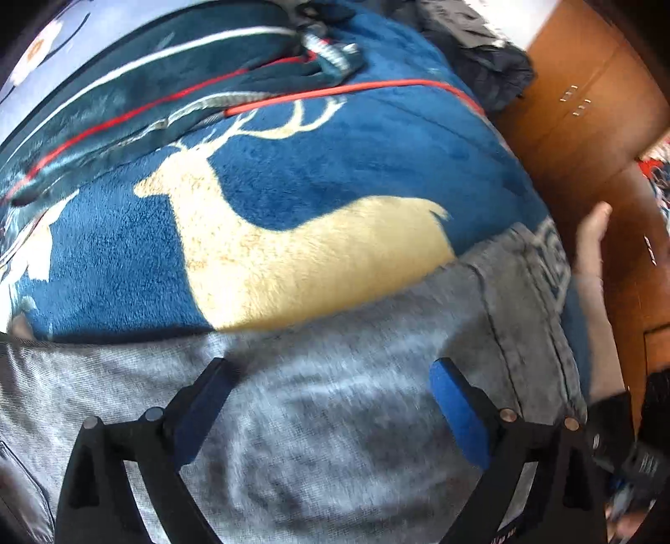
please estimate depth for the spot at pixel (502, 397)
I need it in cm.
Its depth is about 10.8 centimeters.
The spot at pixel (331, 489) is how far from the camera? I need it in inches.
Depth: 3.5 inches.
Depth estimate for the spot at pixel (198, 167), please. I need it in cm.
The spot at pixel (198, 167) sits about 12.2 centimeters away.
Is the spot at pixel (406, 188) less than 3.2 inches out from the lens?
nope
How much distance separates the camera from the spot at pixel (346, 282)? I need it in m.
Estimated at 0.122 meters.
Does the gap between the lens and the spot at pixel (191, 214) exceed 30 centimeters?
nope
